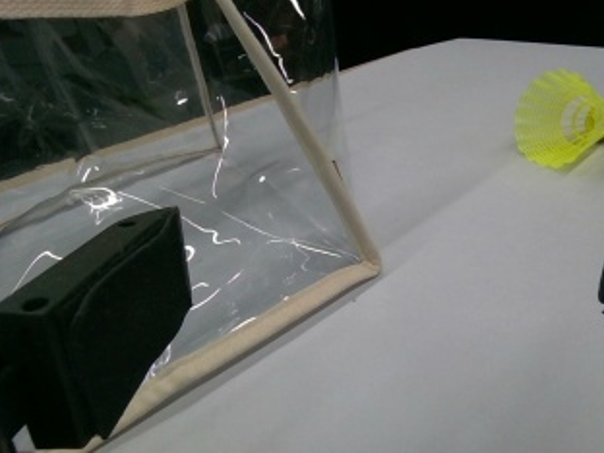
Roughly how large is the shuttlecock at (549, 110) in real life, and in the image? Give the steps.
Physical size: about 6.3 cm
Opposite edges: (527, 88), (590, 151)
Size in the image = sqrt((590 - 527)^2 + (151 - 88)^2) = 89 px
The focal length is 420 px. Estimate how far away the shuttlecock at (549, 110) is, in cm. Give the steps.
Distance from the camera = focal length * physical size / size in the image = 420 * 6.3 / 89 = 29.7 cm
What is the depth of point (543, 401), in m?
0.148
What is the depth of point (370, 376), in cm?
16.4
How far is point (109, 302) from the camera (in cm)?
6.2
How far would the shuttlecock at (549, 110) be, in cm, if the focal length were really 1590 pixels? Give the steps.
Distance from the camera = focal length * physical size / size in the image = 1590 * 6.3 / 89 = 112.6 cm
